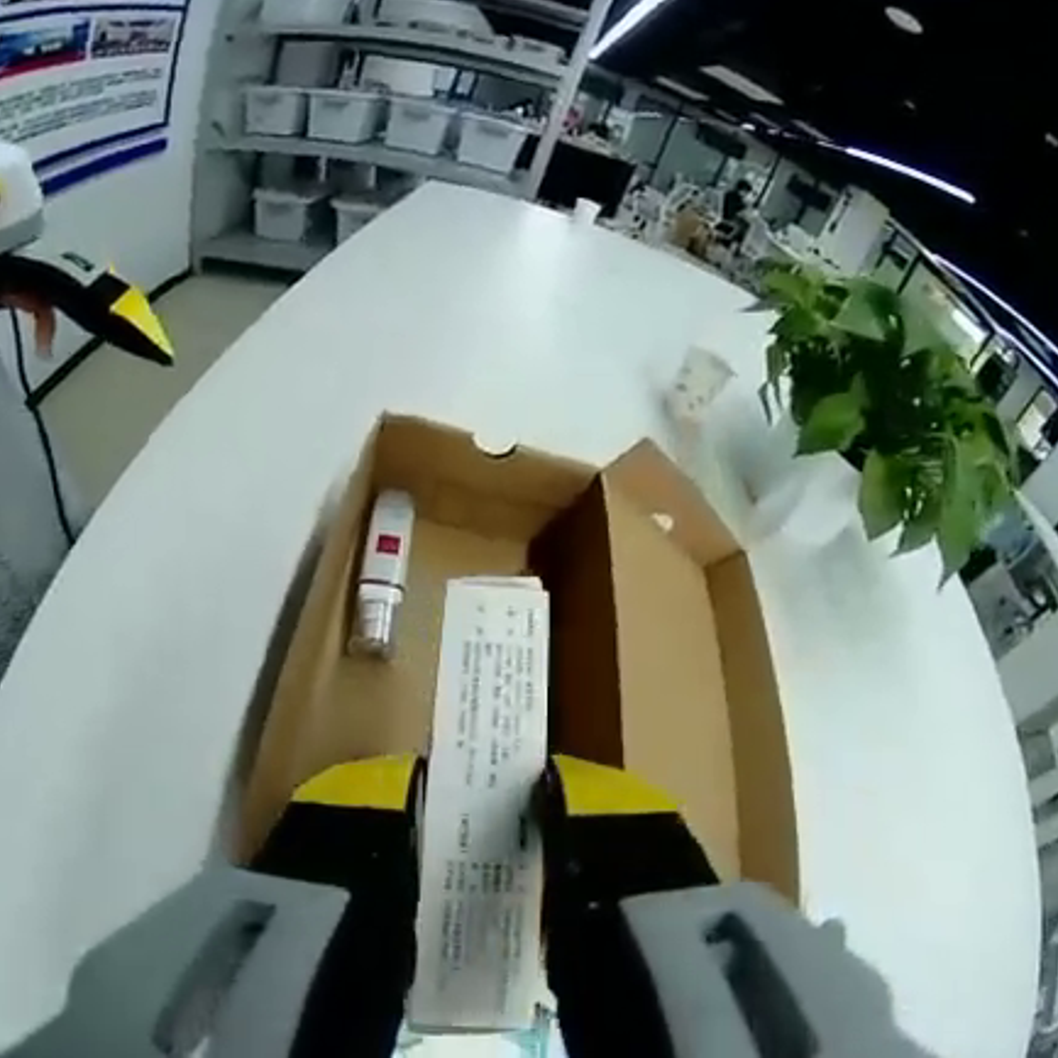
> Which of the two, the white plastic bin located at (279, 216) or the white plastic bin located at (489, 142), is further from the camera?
white plastic bin located at (279, 216)
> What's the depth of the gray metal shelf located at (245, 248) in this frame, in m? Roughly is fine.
1.96
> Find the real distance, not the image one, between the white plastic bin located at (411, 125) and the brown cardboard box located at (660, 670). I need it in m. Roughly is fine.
2.23
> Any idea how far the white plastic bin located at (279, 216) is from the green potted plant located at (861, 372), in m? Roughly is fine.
2.43
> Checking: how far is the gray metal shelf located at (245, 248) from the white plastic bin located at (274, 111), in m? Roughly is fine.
0.67
